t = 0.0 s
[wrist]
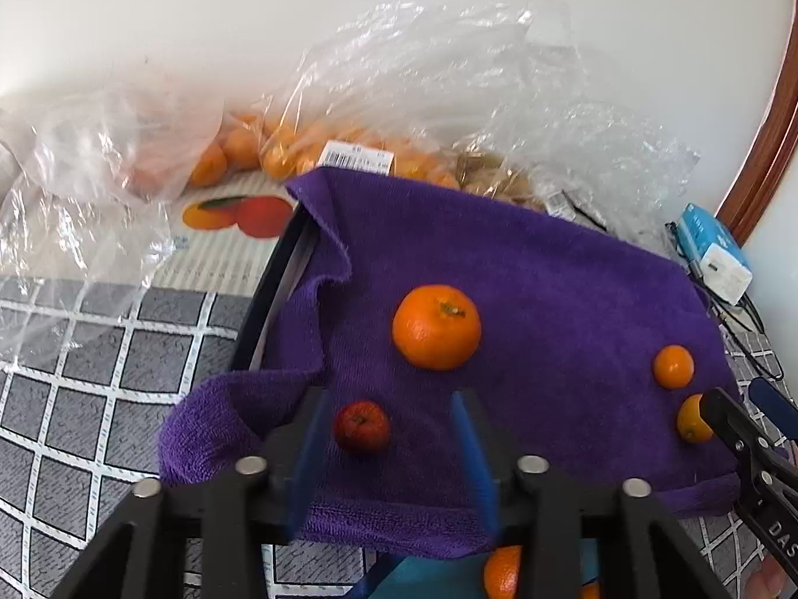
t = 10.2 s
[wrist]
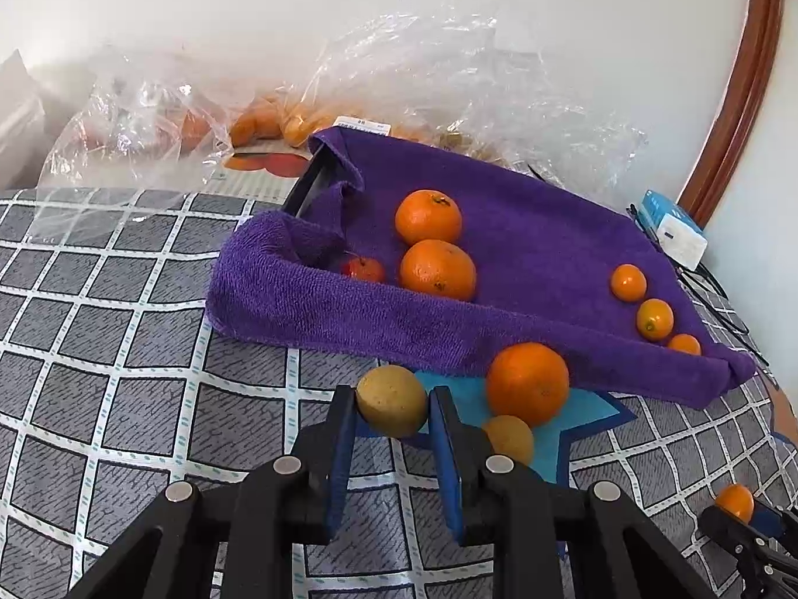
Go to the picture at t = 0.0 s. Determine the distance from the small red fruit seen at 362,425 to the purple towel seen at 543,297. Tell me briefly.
Roughly 16 cm in a straight line.
